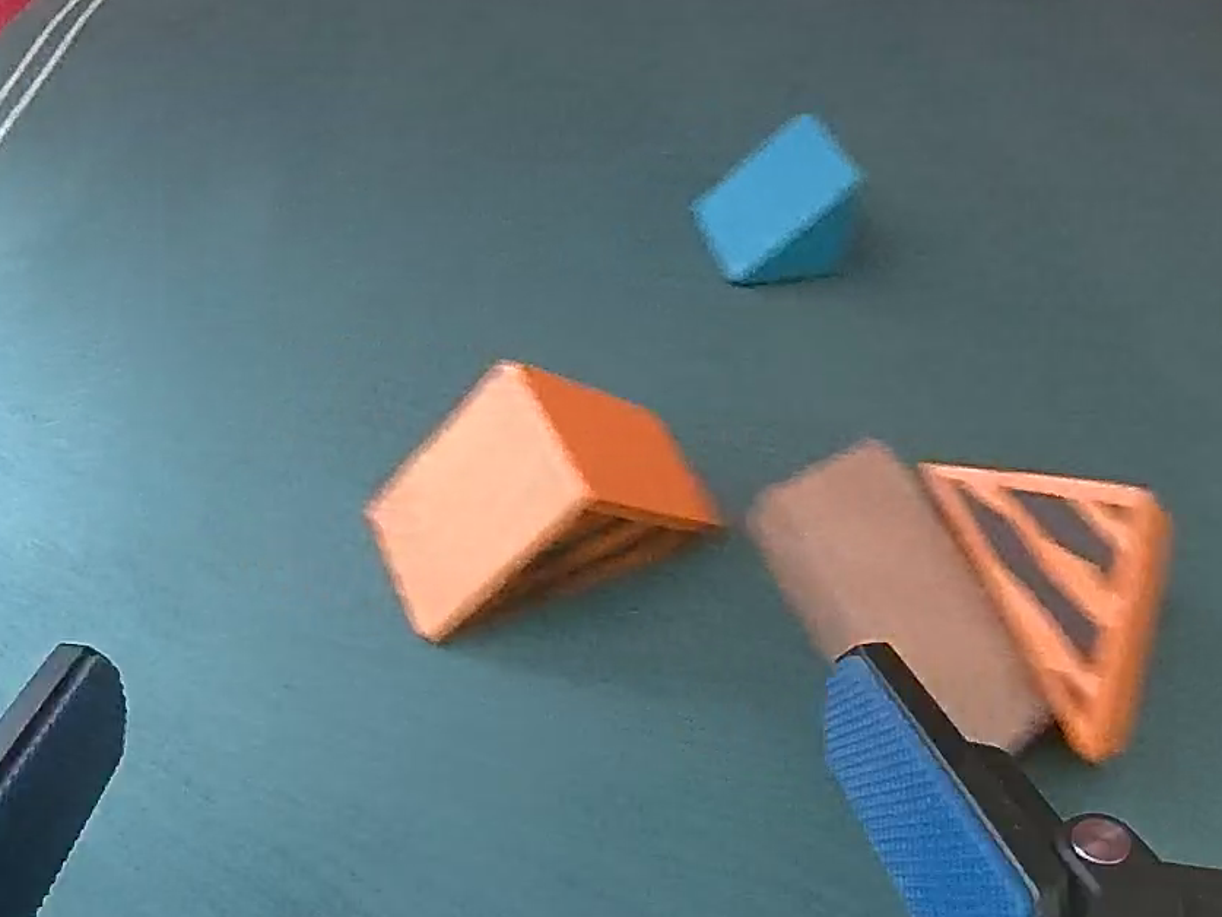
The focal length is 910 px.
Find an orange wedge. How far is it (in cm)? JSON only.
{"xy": [535, 524], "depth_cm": 13.7}
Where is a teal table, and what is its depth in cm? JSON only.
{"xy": [330, 904], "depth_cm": 12.0}
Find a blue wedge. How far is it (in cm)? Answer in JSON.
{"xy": [775, 225], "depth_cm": 19.3}
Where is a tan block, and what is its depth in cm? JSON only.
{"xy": [885, 583], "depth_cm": 13.3}
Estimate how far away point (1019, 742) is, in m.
0.114
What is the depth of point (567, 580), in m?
0.149
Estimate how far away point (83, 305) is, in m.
0.213
